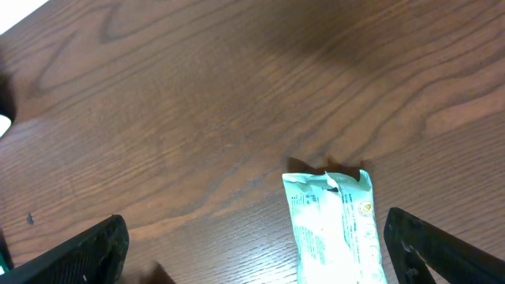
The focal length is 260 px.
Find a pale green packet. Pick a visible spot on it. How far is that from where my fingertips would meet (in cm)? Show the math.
Where the fingertips would meet: pixel (249, 234), depth: about 9.5 cm
Pale green packet: pixel (330, 200), depth: about 22.0 cm
Ahead = object depth - fingertip depth = 22.0 - 9.5 = 12.5 cm
Right of the fingertips: about 6.9 cm
Down from the fingertips: about 1.7 cm
Straight-line distance = sqrt(ahead^2 + right^2 + down^2) = sqrt(12.5^2 + 6.9^2 + 1.7^2) = 14.4 cm
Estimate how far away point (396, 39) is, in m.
0.233
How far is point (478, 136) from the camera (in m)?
0.214
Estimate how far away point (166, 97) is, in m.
0.293
